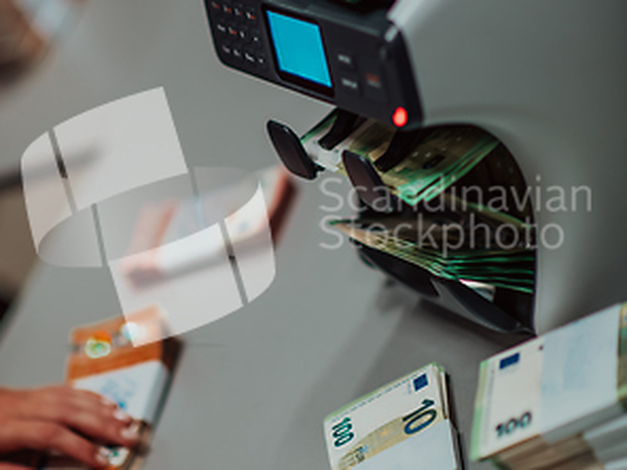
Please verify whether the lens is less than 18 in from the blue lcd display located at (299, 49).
No

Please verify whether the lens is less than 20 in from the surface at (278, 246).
No

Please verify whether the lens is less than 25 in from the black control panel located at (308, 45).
No

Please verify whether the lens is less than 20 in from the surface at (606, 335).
No

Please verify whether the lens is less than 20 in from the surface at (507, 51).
No

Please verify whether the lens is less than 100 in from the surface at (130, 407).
Yes

